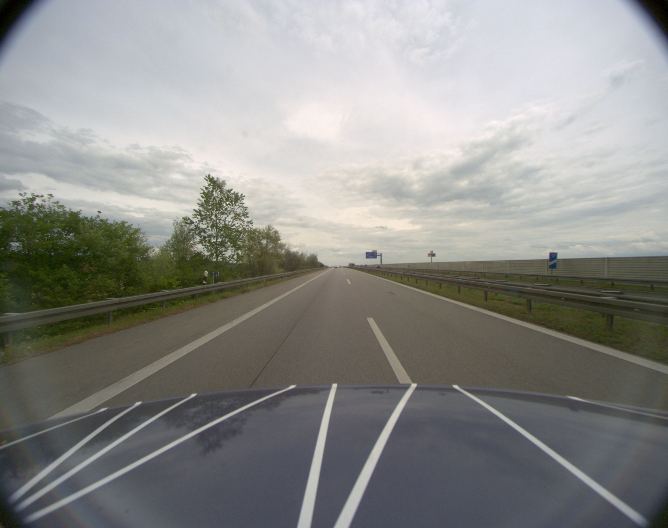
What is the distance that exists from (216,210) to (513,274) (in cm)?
2931

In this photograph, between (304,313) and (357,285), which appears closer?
(304,313)

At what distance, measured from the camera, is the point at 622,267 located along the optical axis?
54.8 feet

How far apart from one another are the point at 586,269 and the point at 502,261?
998 cm

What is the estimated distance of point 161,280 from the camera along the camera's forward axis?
12220 millimetres

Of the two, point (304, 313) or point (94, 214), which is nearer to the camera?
point (304, 313)

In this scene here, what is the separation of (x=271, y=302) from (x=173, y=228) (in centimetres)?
1491

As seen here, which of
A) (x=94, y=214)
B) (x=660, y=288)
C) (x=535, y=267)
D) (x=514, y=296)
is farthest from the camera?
(x=535, y=267)

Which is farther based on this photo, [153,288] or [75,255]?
[153,288]

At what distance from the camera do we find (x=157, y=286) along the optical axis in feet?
36.5

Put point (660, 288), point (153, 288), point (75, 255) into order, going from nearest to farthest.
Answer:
point (75, 255), point (153, 288), point (660, 288)

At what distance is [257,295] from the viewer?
13333 mm

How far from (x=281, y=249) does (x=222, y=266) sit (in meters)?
11.2

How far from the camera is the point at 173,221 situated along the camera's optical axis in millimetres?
18523

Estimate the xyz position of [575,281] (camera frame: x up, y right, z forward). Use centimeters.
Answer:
(-125, 1988, 1946)

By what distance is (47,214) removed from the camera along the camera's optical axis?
8.68 meters

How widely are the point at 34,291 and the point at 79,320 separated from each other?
7.66 feet

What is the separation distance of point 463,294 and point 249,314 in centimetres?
943

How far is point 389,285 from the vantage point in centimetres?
1704

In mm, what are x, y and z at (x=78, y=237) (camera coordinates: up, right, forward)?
(1033, -9212, 8408)

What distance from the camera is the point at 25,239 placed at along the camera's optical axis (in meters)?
6.99

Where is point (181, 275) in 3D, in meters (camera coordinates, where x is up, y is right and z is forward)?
(-0.55, -9.21, 14.07)

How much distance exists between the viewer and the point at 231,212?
18.9 metres
